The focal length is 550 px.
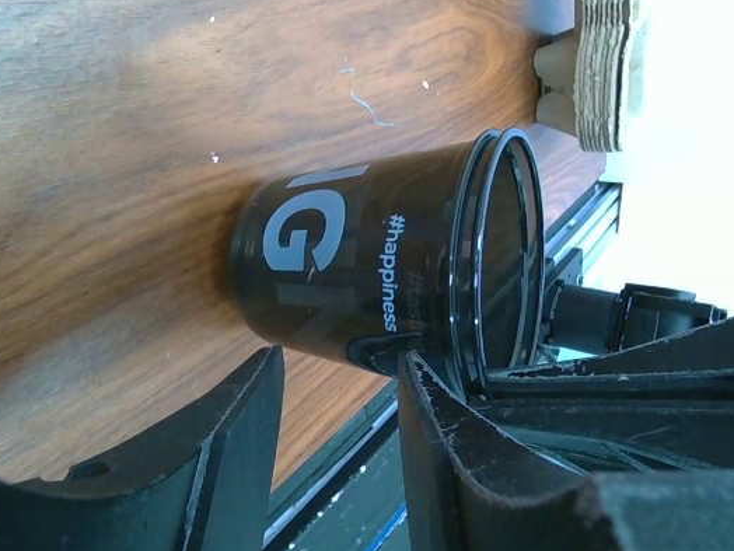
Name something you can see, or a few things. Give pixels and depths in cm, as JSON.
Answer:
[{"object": "lidless takeout coffee", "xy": [332, 243], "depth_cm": 16.4}]

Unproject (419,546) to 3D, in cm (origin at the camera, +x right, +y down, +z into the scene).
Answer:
(0.9, 4.5, 9.2)

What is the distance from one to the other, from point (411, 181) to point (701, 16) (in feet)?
2.150

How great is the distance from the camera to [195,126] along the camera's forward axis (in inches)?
7.34

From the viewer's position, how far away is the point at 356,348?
167 mm

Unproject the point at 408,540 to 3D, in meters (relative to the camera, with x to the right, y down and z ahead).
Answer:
(0.028, 0.179, 0.370)

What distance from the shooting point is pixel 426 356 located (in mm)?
150

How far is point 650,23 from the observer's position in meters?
0.423

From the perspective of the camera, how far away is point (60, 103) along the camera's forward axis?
15.0 cm

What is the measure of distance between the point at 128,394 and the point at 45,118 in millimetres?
91

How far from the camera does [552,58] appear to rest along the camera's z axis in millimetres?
412

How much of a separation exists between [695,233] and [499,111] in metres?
0.476

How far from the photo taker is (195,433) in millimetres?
87

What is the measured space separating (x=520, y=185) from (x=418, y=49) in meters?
0.131

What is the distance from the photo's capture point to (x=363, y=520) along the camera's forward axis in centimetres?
32.4

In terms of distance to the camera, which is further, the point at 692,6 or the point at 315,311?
the point at 692,6

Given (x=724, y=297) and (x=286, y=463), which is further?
(x=724, y=297)

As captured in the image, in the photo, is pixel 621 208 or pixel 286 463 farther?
pixel 621 208
